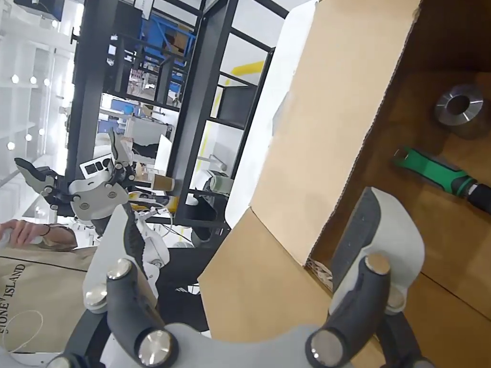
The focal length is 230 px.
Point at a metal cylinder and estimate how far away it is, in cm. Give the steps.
Pixel: (462, 108)
Edges: (449, 129), (482, 96)
Apparent size = sqrt((482 - 449)^2 + (129 - 96)^2) = 47 px
True size ≈ 3.8 cm
Distance from the camera = focal length * true size / apparent size = 230 * 3.8 / 47 = 18.6 cm
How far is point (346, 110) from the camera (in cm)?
17.7
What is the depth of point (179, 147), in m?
1.004
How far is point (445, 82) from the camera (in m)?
0.252
